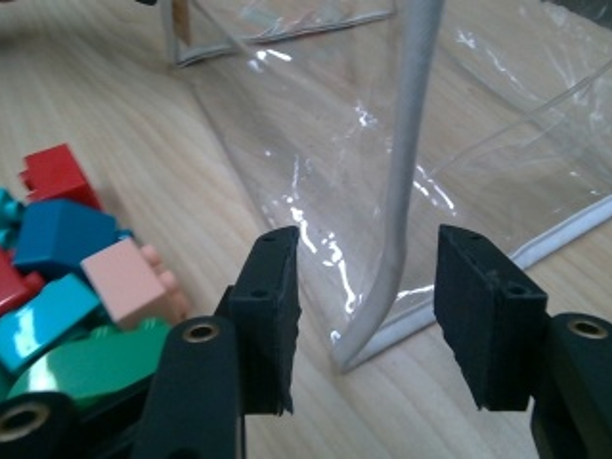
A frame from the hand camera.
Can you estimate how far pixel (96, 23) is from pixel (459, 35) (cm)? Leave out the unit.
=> 29.5
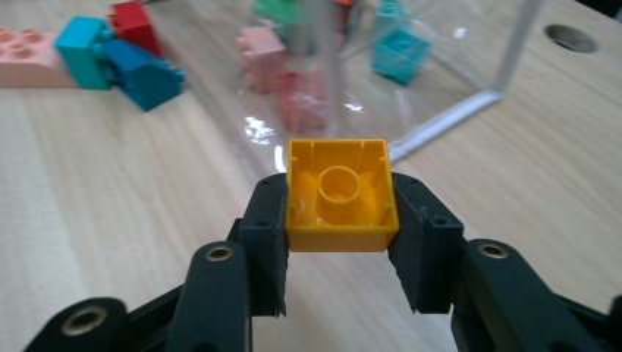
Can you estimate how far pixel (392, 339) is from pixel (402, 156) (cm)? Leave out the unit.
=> 10.5
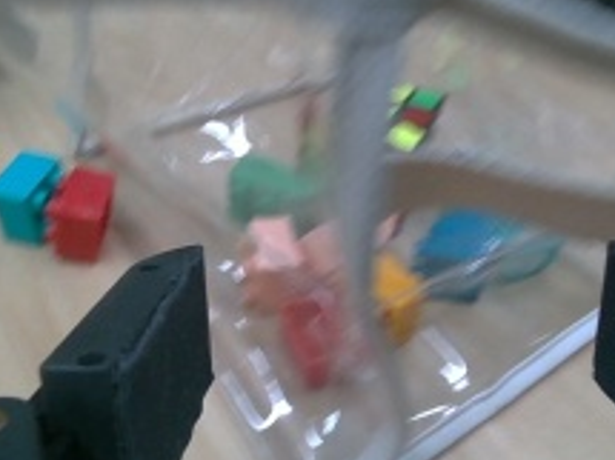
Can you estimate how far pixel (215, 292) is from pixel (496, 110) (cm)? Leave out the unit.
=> 24.1
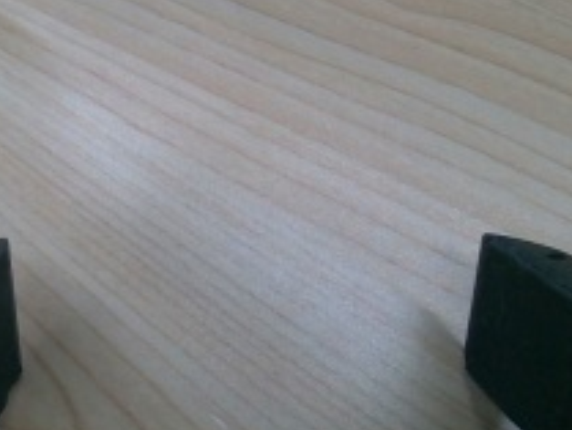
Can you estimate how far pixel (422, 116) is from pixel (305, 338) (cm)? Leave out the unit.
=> 5.8
